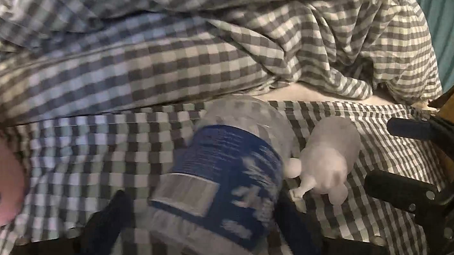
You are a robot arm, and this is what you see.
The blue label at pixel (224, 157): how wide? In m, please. 0.05m
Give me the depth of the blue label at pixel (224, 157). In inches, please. 3in
